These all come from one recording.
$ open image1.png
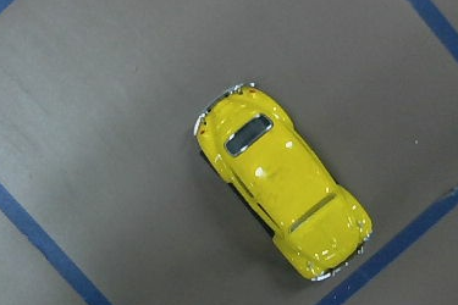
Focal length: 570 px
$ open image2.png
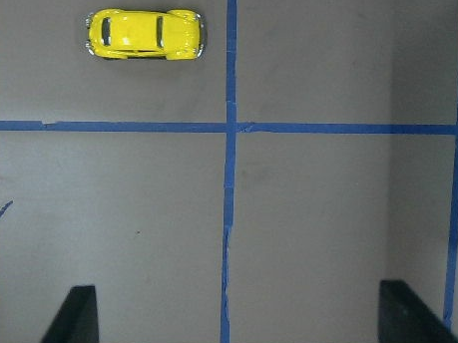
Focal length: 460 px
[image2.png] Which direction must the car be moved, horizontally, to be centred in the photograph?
Right.
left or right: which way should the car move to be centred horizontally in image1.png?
Left.
